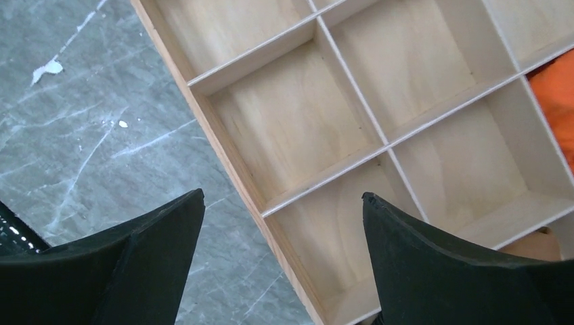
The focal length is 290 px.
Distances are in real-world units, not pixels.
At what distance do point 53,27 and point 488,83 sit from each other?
0.379m

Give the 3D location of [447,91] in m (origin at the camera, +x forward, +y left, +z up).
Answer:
(0.259, -0.137, 0.062)

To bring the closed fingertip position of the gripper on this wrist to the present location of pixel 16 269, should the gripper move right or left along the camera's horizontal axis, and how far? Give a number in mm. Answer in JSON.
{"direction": "left", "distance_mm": 42}

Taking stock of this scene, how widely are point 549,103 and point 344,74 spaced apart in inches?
6.16

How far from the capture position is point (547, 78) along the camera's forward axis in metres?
0.215

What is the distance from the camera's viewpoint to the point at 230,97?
26.2cm

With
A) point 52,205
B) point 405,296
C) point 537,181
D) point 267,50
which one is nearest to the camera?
point 405,296

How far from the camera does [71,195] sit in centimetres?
27.2

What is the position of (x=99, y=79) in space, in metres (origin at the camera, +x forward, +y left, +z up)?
(0.264, 0.175, 0.074)

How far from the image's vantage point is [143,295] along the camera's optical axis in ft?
0.300

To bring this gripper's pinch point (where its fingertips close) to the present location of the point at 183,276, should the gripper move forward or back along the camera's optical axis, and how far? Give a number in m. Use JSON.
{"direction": "back", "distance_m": 0.024}

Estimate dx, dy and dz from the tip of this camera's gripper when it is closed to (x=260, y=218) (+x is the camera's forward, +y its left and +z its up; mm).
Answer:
(73, 18, -24)

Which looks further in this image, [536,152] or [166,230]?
[536,152]

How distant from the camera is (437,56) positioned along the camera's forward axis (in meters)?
0.257

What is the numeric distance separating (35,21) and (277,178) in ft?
0.847

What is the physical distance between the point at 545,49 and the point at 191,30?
306mm

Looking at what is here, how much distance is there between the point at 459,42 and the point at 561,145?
0.116 meters

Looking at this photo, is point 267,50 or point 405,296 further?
point 267,50

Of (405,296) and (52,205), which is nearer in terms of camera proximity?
(405,296)

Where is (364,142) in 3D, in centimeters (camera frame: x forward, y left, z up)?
(26.4, -6.5, 1.7)

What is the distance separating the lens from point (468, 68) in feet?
0.844

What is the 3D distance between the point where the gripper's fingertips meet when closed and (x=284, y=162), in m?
0.118

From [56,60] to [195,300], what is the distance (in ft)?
0.836

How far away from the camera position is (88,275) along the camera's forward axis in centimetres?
6.7

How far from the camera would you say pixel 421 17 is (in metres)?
0.255

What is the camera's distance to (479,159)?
263 mm

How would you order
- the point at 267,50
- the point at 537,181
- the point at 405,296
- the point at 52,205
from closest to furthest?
1. the point at 405,296
2. the point at 267,50
3. the point at 537,181
4. the point at 52,205
